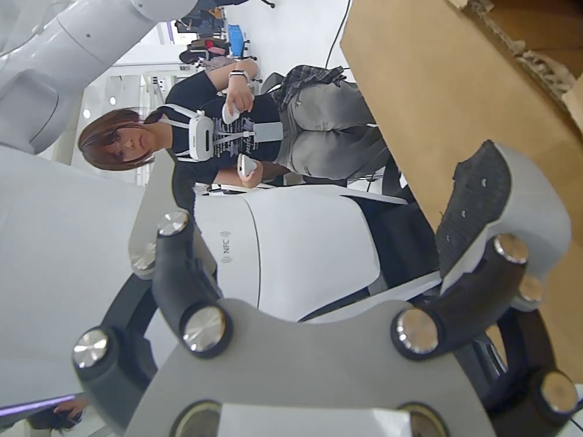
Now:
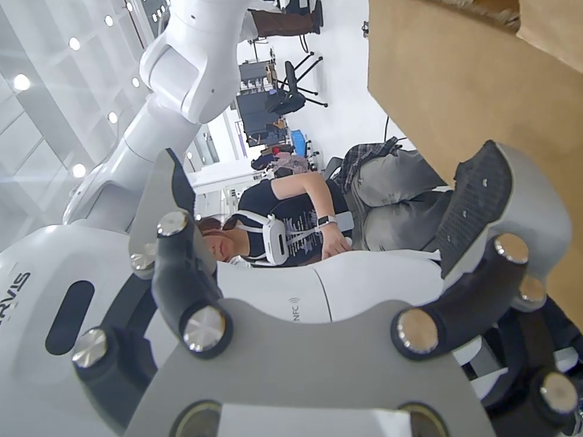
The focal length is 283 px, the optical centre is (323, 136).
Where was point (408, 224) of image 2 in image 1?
[335, 152]
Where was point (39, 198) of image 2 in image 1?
out of view
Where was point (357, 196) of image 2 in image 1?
[292, 117]
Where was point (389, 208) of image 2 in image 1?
[320, 133]
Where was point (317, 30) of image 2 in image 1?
out of view
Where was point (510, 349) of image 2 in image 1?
on the gripper
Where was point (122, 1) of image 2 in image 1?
out of view
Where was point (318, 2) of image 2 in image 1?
out of view
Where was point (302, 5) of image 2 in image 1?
out of view
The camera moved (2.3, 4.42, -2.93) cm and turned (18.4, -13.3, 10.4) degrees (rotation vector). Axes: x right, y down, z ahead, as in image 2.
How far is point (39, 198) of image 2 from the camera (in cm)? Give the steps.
In image 1: out of view, so can't triangulate
Depth by eye ~ 359.4 cm
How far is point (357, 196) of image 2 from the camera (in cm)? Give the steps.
In image 1: (292, 117)
Lens distortion: small
With the camera's turn undone = (292, 117) rotated by (-18.4, 13.3, -10.4) degrees = (364, 209)
Parallax in y = 209 - 196 = 13 px
Pixels from centre = 209 - 136 = 73 px
Depth = (focal length * move down - pixels from centre * move ahead) / parallax = (283 * 4.42 - 73 * (-2.93)) / 13 = (1250.86 - (-213.89)) / 13 = 1464.75 / 13 = 112.7 cm
